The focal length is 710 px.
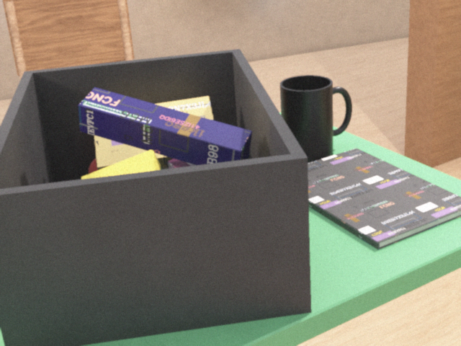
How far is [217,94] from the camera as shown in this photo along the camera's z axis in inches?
39.90

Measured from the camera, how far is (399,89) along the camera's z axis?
12.513 ft

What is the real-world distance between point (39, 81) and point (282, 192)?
46.5 centimetres

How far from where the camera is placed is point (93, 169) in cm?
94.9

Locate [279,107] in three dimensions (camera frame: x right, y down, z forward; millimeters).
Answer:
(253, -343, 3694)

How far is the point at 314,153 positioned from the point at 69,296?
1.570ft

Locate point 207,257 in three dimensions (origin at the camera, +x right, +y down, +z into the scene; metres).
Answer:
(-0.021, 0.080, 0.670)

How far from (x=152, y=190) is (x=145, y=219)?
0.029 metres

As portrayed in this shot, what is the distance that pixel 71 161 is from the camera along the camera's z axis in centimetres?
102.3

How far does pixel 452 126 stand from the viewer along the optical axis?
9.447 feet

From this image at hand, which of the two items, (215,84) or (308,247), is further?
(215,84)

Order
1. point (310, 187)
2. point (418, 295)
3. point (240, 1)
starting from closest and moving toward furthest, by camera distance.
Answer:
point (310, 187), point (418, 295), point (240, 1)

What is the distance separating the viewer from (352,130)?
3325 millimetres

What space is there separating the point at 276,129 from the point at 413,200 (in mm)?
273

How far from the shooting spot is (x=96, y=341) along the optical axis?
691 mm

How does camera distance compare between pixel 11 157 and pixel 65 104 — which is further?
pixel 65 104

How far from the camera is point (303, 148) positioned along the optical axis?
1.029 m
